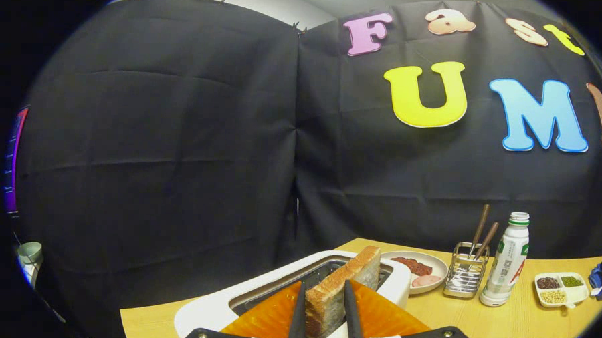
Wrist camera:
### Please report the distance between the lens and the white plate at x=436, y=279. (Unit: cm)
35.1 cm

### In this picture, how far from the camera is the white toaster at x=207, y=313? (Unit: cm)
12.1 cm

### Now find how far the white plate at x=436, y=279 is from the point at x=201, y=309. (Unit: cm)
46.5 cm

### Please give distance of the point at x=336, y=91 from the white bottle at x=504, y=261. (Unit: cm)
99.7 cm

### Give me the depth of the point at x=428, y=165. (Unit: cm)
66.7 cm

